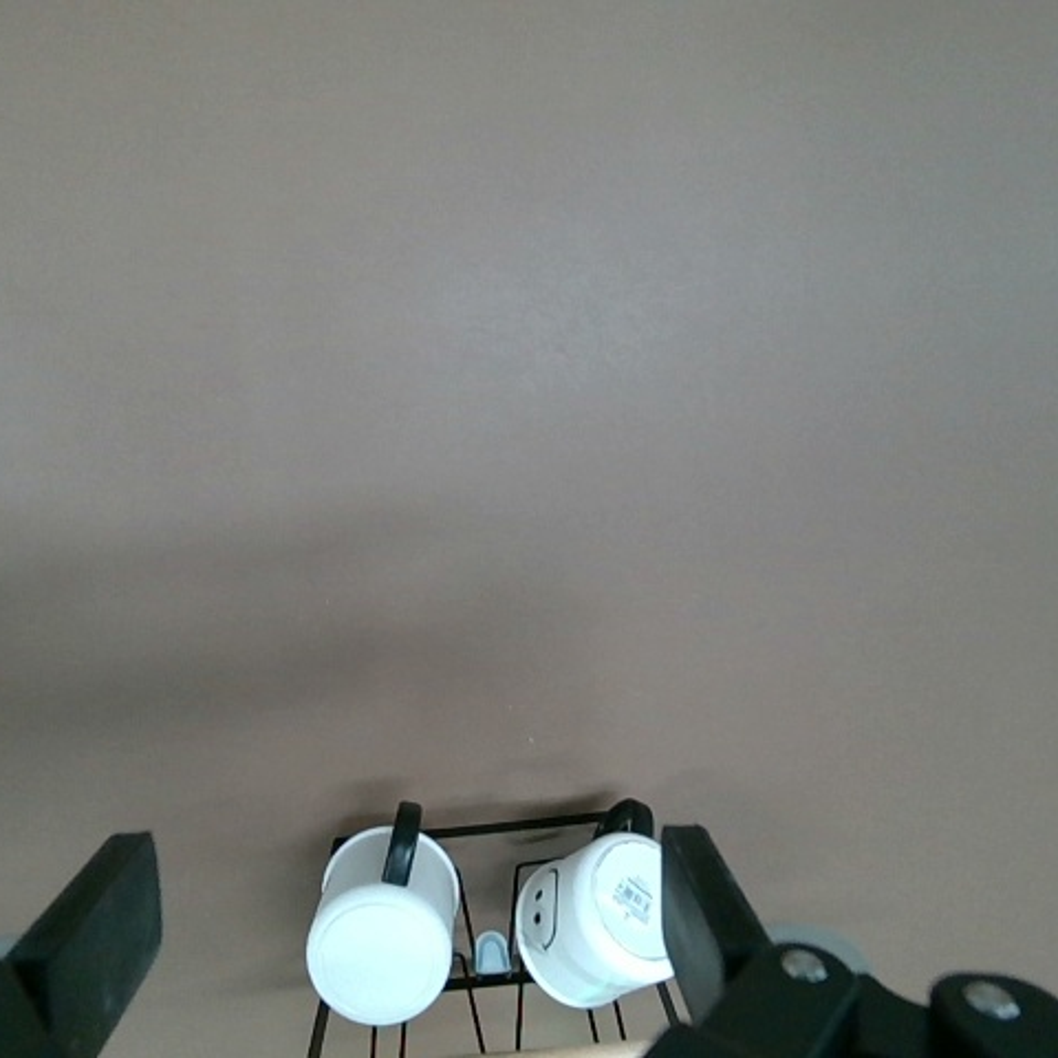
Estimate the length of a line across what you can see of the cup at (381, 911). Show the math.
True size ≈ 8.1 cm
Opposite edges: (323, 897), (453, 930)
Size in pixels = √((453 - 323)² + (930 - 897)²) = 134 px
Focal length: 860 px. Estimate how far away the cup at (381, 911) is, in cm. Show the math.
Distance from the camera = focal length × true size / size in pixels = 860 × 8.1 / 134 = 52.0 cm
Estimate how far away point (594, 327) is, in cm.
59.1
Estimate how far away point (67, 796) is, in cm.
63.4
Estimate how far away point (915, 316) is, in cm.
59.4
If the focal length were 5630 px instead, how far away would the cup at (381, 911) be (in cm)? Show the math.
Distance from the camera = focal length × true size / size in pixels = 5630 × 8.1 / 134 = 340.3 cm
